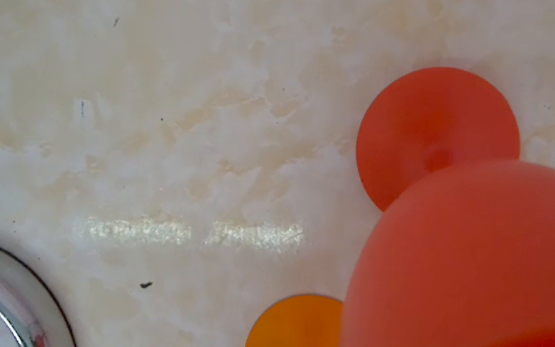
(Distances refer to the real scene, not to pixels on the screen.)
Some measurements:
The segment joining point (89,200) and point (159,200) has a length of 4 centimetres.
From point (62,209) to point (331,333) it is 16 centimetres.
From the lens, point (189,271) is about 27 centimetres away.
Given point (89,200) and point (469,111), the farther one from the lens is point (89,200).
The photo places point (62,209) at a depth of 28 centimetres.
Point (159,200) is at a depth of 27 centimetres.
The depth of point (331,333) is 25 centimetres.
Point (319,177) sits 24 centimetres from the camera.
